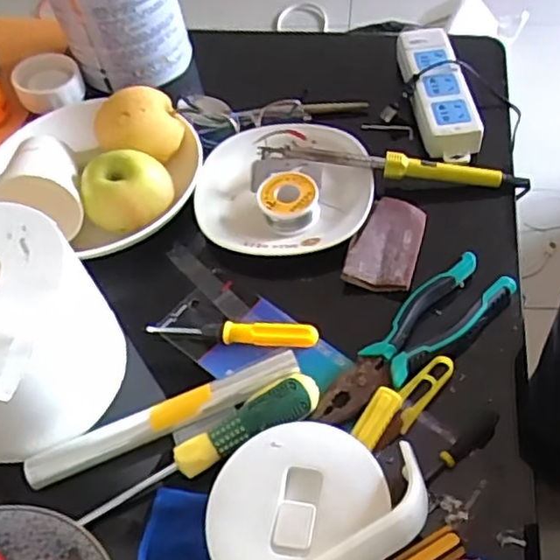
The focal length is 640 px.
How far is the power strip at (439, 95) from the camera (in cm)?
67.0
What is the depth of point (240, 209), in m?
0.589
